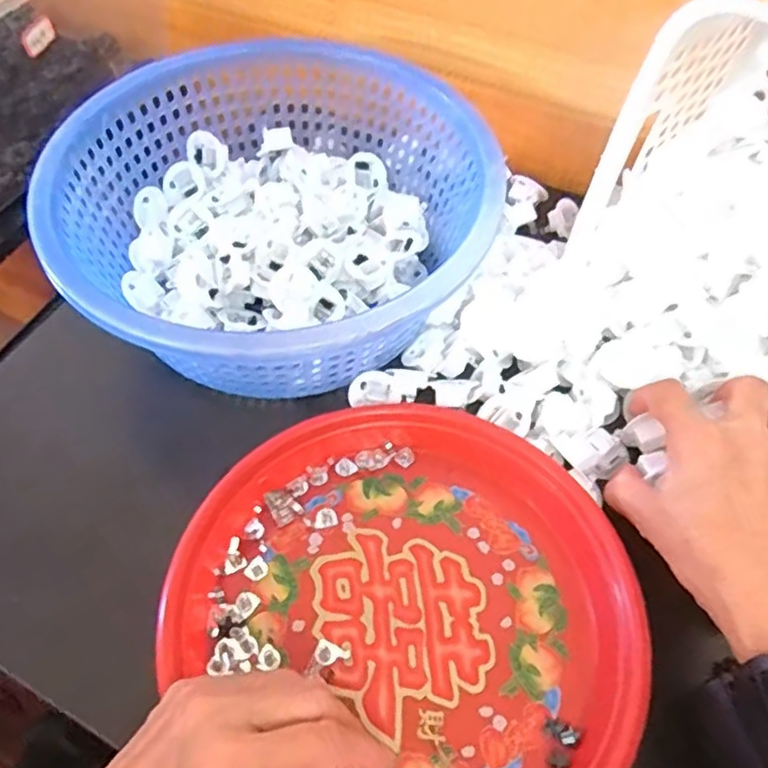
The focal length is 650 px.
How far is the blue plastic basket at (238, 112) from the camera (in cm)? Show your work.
Opposite edges: (25, 216), (503, 216)
Actual size ≈ 32.3 cm
Size in the image = 503 - 25 = 478 px
Depth = focal length × actual size / size in the image = 650 × 32.3 / 478 = 43.9 cm
